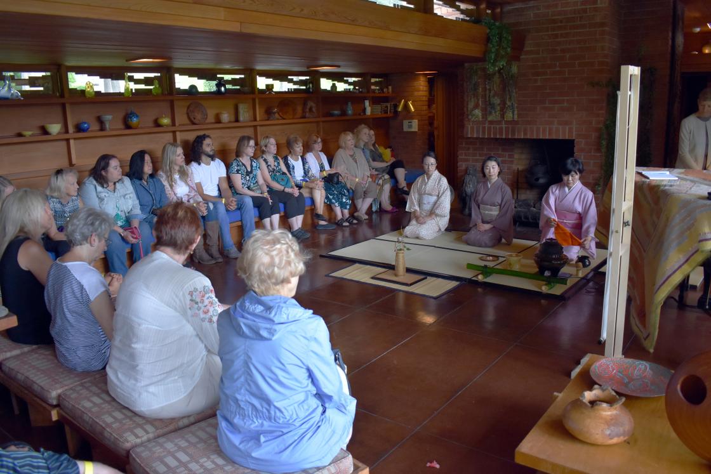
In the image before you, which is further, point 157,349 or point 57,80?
point 57,80

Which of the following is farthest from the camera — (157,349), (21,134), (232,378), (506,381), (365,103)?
(365,103)

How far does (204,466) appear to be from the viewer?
2045 mm

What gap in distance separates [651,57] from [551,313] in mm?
4910

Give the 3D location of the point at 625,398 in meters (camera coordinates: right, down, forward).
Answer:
(1.08, 0.65, 2.42)

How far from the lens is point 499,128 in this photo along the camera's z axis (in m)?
8.36

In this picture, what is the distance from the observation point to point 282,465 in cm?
200

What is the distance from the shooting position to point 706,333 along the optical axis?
3.93m

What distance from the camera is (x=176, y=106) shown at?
7121 mm

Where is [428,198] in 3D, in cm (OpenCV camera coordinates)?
(83, -44, 682)

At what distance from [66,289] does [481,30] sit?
6.27 meters

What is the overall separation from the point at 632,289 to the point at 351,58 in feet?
13.4

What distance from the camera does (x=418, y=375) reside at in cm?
350

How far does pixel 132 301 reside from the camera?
2.34 metres

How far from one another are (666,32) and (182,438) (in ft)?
25.2

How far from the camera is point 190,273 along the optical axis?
7.84 feet

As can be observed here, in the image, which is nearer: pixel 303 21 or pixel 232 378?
pixel 232 378

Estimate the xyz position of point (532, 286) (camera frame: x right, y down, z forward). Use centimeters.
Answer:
(145, 41, 496)

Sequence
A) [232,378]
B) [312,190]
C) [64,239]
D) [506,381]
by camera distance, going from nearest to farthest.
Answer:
[232,378]
[506,381]
[64,239]
[312,190]

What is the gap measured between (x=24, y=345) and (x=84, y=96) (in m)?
3.90

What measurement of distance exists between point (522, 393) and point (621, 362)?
2.39 ft

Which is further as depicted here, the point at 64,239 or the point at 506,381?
the point at 64,239

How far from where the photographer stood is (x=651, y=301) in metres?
3.55
